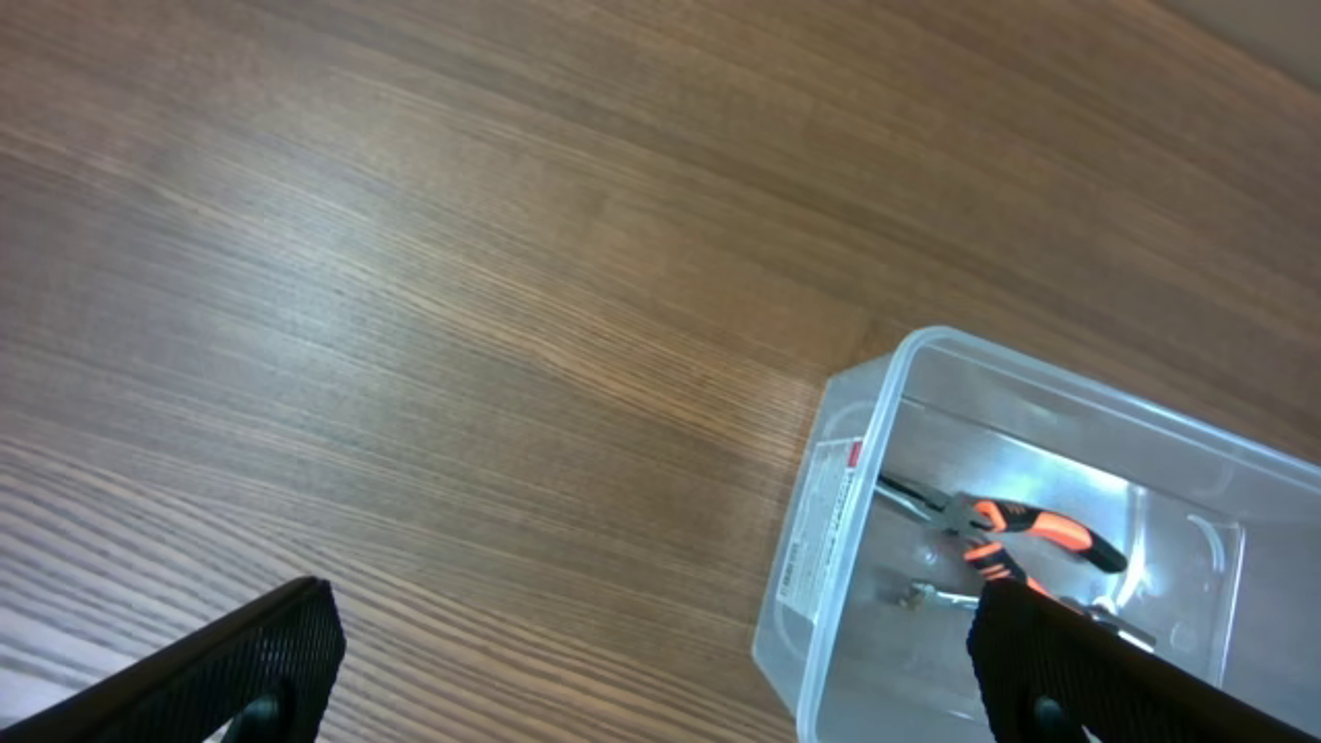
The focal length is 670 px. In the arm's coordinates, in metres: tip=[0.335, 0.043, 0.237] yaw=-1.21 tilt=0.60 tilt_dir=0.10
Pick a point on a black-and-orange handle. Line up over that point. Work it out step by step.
Black-and-orange handle: pixel (1012, 517)
Where the gripper would land: (574, 497)
Gap right in the image: about 0.243 m
Gap up in the image: about -0.011 m
Image right, in the arm's axes = (cos(yaw), sin(yaw)) = (cos(-1.21), sin(-1.21)) = (0.353, -0.936)
Image up, in the arm's axes = (-sin(yaw), cos(yaw)) = (0.936, 0.353)
Move = gap right * image right + gap up * image up = 0.243 * (0.353, -0.936) + (-0.011) * (0.936, 0.353) = (0.075, -0.231) m
Goal = tip + move = (0.335, 0.043) + (0.075, -0.231) = (0.410, -0.188) m
Length of the move = sqrt(0.075^2 + (-0.231)^2) = 0.243 m
Lined up before the move (within 0.02 m)? 0.243 >= 0.02, so no
